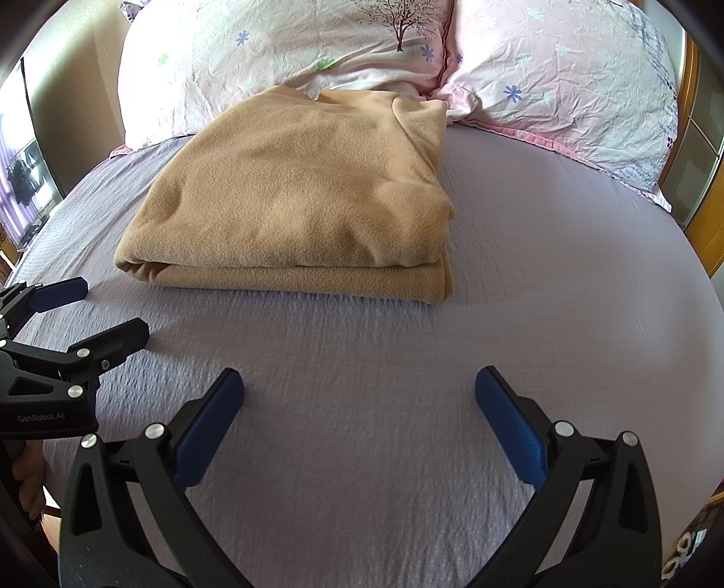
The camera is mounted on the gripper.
Question: Estimate how far from the lens the point at (x=383, y=177) is. Use cm.
Answer: 14.1 centimeters

Question: Say which is more distant from the camera: the point at (x=450, y=485) or the point at (x=445, y=302).
Answer: the point at (x=445, y=302)

Question: If I'm looking through this camera, how far away is the point at (x=156, y=371), in cm?
Answer: 11.0 centimeters

Question: camera to the point at (x=438, y=233) distance pls
Use cm.
Answer: 11.0 centimeters

